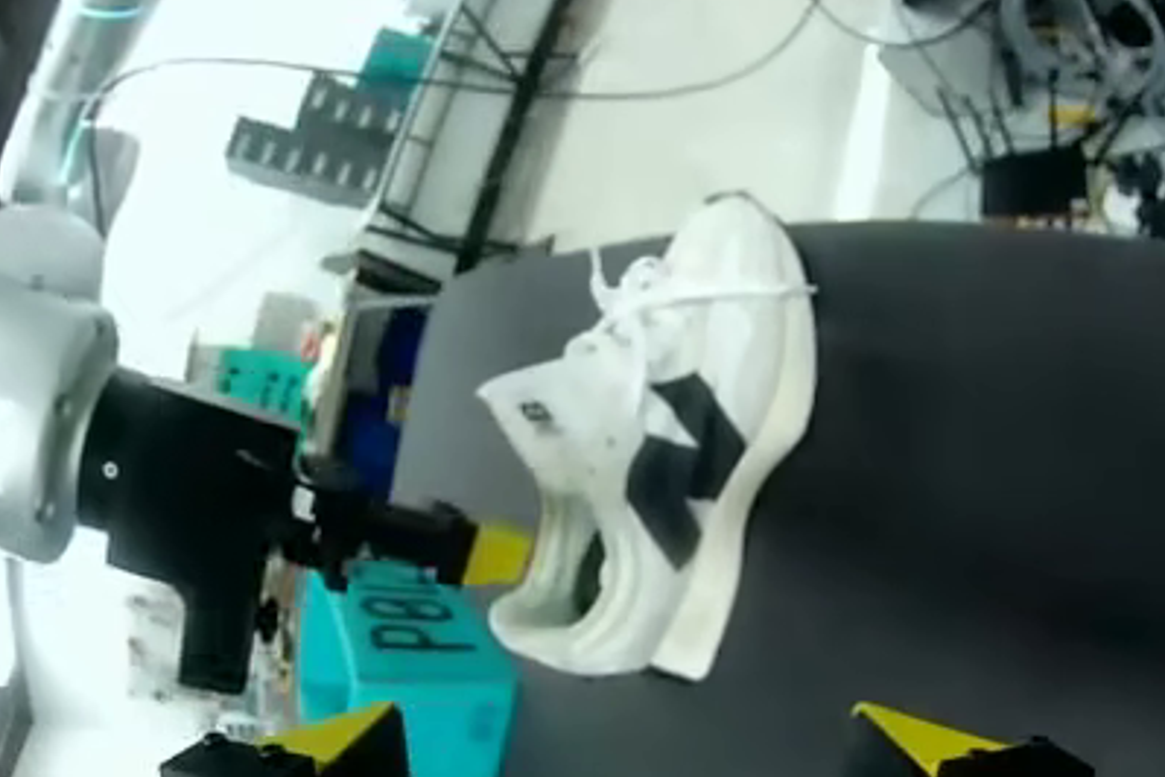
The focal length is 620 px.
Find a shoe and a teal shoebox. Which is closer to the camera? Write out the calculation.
Shoe: at (649, 436), depth ≈ 31.2 cm
Teal shoebox: at (404, 641), depth ≈ 54.3 cm
Compare the depths: 31.2 < 54.3
Closer: shoe
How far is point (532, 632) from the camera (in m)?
0.329
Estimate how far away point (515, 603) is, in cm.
34.6
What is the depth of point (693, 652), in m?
0.351
